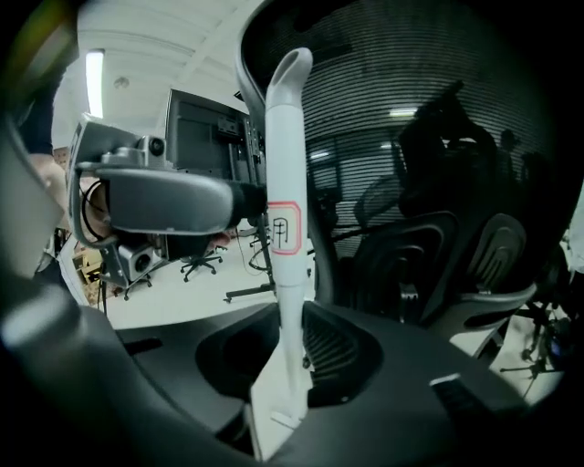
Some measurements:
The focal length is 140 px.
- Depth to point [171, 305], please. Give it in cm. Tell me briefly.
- The distance from the camera to point [171, 305] is 107.8 centimetres.
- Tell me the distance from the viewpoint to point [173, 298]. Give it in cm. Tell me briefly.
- Measured from the camera, point [173, 298] is 118.9 centimetres away.
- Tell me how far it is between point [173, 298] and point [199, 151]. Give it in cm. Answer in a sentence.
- Measured point to point, point [173, 298] and point [199, 151] are 154.7 centimetres apart.
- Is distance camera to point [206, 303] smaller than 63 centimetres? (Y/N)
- N.
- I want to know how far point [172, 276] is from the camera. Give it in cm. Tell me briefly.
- In camera coordinates, point [172, 276] has a depth of 167.6 centimetres.
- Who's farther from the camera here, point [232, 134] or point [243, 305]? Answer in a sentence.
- Ranking point [232, 134] and point [243, 305] by depth, the farther comes out as point [243, 305].
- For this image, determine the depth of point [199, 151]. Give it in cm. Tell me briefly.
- Judging by eye, point [199, 151] is 71.2 centimetres from the camera.
